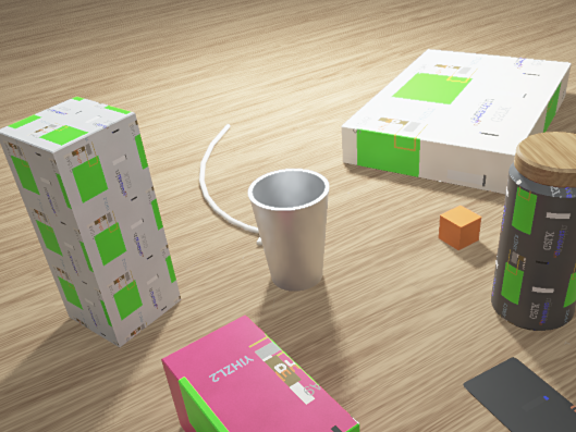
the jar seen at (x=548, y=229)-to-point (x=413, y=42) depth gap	70.7 cm
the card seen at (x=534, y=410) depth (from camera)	43.2 cm
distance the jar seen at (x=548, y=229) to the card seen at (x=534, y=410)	13.2 cm
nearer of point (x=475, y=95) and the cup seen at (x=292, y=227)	The cup seen at (x=292, y=227)
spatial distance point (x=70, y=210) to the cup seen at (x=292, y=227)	18.0 cm
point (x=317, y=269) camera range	56.5 cm
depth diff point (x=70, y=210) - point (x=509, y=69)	-40.7 cm
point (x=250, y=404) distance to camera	37.0 cm
